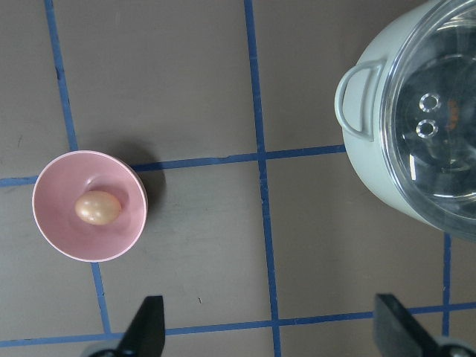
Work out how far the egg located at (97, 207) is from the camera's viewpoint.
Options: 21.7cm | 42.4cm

42.4cm

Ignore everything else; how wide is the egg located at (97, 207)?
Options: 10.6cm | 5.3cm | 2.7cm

5.3cm

